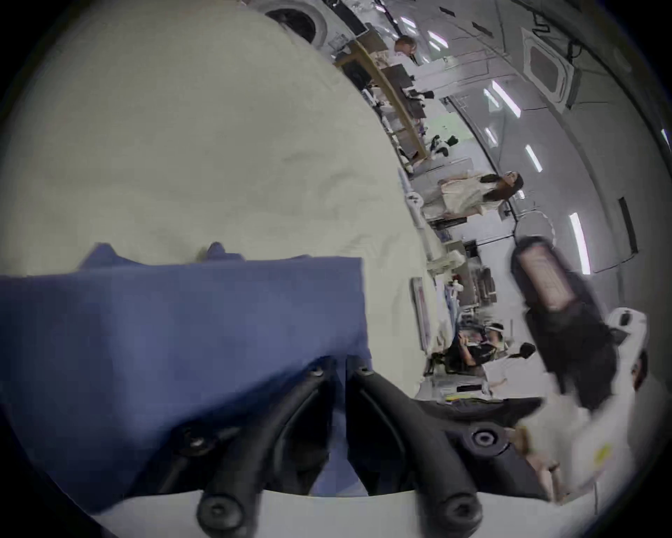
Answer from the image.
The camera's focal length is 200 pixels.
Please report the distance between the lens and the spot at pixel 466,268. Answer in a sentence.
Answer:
The camera is separated from the spot at pixel 466,268 by 10.1 feet.
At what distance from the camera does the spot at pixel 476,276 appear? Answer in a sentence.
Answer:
As far as I can tell, the spot at pixel 476,276 is 13.5 feet from the camera.
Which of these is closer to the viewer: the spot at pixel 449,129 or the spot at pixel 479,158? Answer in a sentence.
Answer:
Comparing the spot at pixel 449,129 and the spot at pixel 479,158, the smaller distance from the camera belongs to the spot at pixel 449,129.
